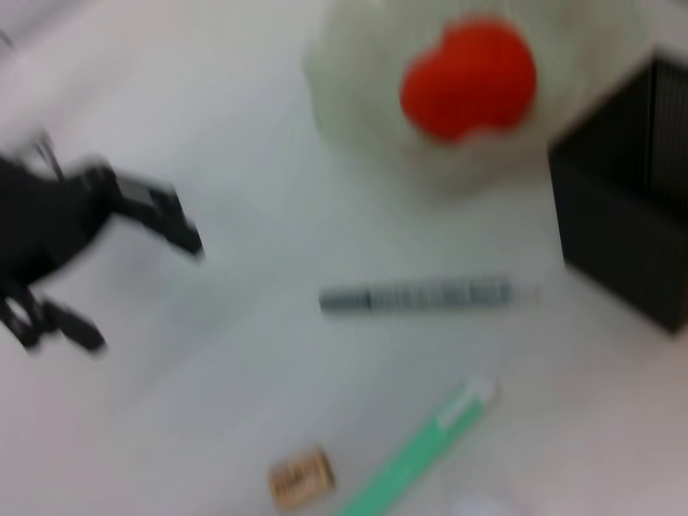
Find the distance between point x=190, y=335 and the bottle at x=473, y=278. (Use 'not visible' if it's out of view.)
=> not visible
Locate a grey stick with one point. (Use 'not visible' if it's out of view.)
=> x=417, y=296
